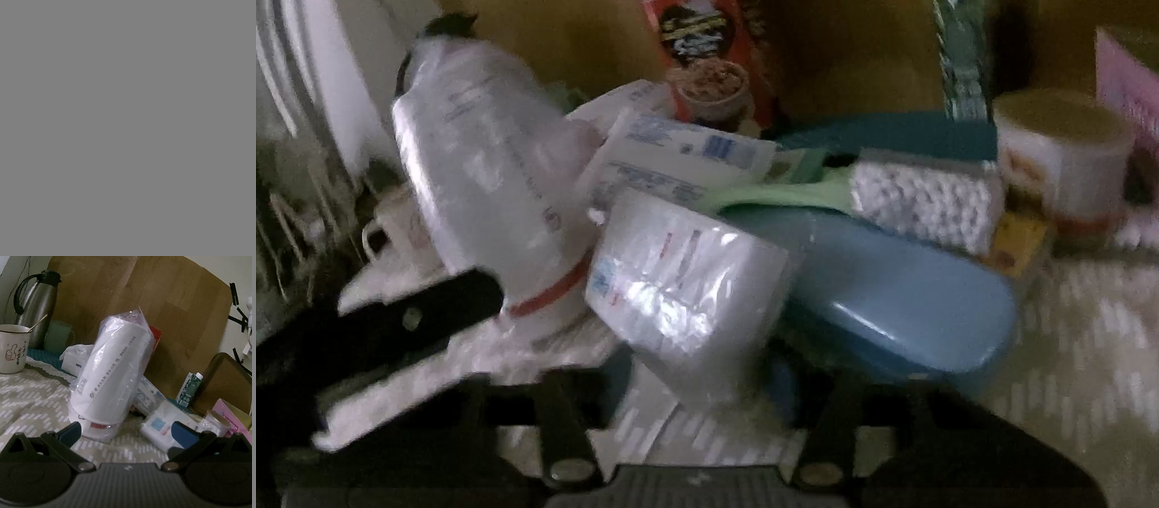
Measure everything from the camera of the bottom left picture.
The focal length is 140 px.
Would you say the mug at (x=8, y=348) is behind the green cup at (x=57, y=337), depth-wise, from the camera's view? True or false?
false
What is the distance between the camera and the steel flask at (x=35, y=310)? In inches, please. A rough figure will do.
14 in
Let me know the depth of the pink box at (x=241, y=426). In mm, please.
296 mm
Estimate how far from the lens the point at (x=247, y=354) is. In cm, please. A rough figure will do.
45 cm
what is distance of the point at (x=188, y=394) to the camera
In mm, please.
478 mm
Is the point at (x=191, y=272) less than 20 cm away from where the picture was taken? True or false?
false
